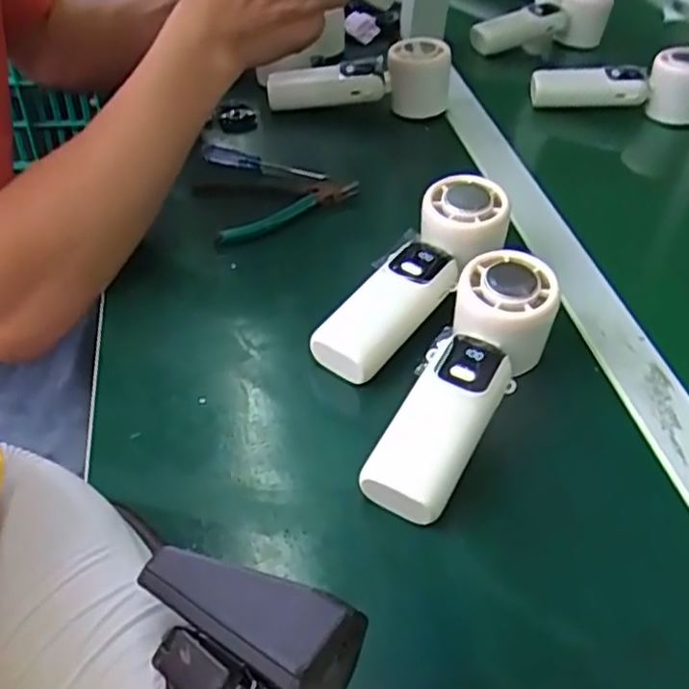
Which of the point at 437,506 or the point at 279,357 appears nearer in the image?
the point at 437,506

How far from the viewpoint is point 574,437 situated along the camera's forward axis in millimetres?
389

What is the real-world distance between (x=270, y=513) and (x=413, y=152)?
42.7cm

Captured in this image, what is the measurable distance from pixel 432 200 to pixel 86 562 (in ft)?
0.98

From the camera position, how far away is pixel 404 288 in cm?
42.2

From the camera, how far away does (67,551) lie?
0.845ft

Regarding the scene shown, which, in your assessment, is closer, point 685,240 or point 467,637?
point 467,637

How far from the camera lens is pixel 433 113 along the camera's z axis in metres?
0.65

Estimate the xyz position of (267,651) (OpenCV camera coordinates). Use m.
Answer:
(-0.022, 0.087, 0.200)

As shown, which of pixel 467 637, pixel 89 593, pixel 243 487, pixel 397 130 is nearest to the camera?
pixel 89 593

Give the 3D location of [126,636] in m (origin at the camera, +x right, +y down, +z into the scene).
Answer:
(-0.072, 0.096, 0.231)

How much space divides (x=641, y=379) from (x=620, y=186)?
62.9 cm

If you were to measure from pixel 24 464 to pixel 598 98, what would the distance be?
23.23 inches

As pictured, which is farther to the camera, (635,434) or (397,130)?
(397,130)

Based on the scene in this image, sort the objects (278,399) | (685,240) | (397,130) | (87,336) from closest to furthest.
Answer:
(278,399) < (87,336) < (397,130) < (685,240)

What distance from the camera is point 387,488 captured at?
33.1 cm

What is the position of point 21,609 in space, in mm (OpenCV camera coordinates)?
(-110, 90, 239)

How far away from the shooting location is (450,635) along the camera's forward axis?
306mm

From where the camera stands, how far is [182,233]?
1.616 ft

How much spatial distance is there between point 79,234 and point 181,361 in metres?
0.09

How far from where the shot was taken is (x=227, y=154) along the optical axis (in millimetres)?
576

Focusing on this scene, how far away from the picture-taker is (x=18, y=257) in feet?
1.28

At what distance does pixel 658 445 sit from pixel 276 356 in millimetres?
221
